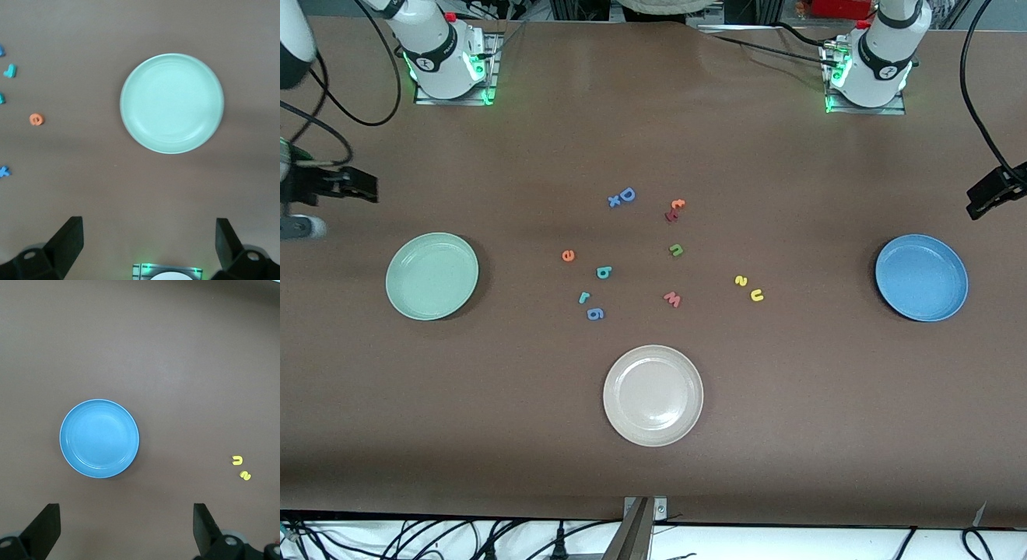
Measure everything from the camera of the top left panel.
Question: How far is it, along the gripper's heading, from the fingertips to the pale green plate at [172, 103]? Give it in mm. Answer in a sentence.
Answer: Looking down the gripper's axis, the fingertips are behind the pale green plate at [172, 103] by 310 mm.

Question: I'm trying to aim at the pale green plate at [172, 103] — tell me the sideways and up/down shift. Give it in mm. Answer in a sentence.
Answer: Relative to where the gripper currently aims, the pale green plate at [172, 103] lies 26 mm right and 99 mm up.

